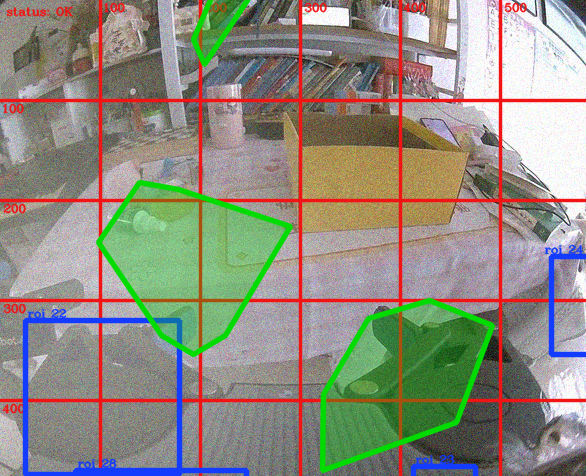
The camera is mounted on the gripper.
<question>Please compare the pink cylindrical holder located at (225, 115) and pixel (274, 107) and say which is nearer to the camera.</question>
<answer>the pink cylindrical holder located at (225, 115)</answer>
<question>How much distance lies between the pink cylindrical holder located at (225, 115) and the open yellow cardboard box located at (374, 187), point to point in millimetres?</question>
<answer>442 mm</answer>
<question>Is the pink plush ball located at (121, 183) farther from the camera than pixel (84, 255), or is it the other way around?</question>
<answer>the pink plush ball located at (121, 183)</answer>
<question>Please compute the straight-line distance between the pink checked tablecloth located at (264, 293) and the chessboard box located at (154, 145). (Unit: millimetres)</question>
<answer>518 mm</answer>
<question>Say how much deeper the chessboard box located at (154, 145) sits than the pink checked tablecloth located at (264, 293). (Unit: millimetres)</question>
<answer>296 mm</answer>
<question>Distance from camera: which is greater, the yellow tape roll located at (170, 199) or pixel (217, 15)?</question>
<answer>pixel (217, 15)</answer>
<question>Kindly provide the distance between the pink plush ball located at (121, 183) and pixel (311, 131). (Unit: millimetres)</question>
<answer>348 mm</answer>
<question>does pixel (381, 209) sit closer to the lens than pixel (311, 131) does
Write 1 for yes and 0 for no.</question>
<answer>1</answer>
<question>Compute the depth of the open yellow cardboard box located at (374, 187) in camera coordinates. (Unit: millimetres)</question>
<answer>321 mm</answer>
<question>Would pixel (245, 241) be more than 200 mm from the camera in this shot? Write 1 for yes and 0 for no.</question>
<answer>1</answer>
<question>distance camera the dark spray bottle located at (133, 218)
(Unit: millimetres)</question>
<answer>351 mm</answer>
